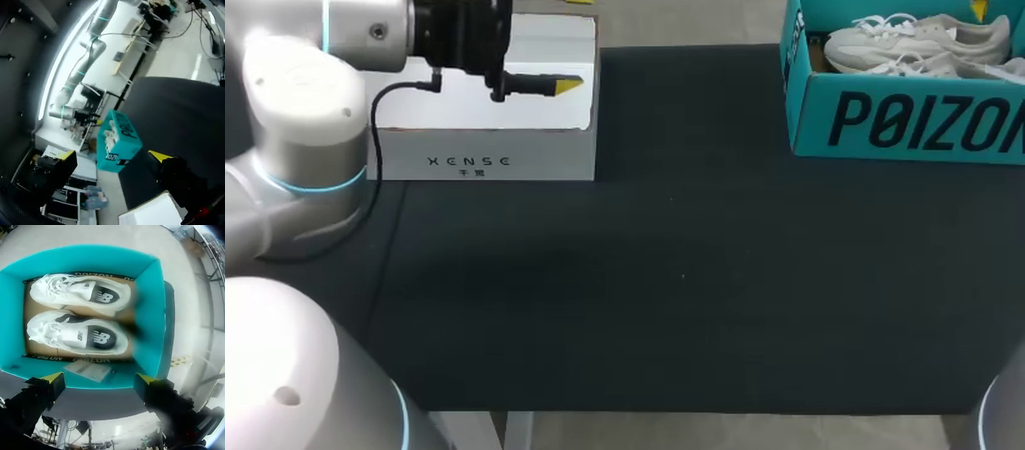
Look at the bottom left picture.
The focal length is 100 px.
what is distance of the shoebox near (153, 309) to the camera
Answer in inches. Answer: ~8.1 inches
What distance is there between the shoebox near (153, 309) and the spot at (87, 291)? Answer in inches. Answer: ~5.9 inches
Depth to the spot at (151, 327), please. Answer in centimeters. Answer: ~22.0 centimeters
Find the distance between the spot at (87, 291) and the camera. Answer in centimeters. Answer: ~18.6 centimeters
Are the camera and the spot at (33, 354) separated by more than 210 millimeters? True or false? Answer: true
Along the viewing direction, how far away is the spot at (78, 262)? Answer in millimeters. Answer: ~179 millimeters
